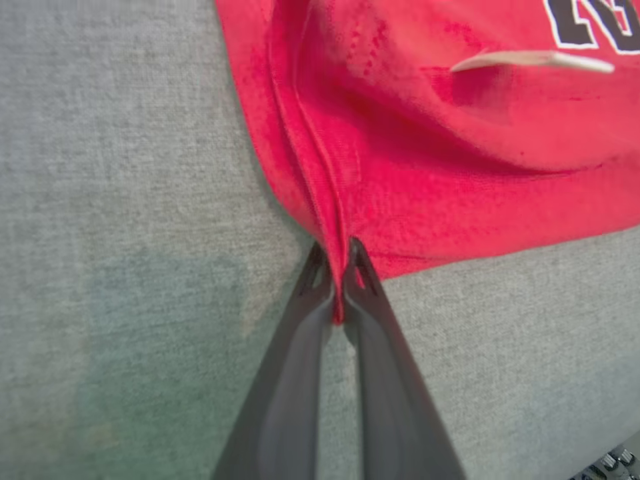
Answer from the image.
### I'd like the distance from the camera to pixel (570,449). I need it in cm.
14.7cm.

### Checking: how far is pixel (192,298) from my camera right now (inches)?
3.6in.

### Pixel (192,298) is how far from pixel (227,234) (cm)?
2.0cm.

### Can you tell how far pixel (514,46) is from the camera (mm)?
130mm.

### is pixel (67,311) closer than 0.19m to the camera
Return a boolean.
True

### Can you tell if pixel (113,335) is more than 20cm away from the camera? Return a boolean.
False

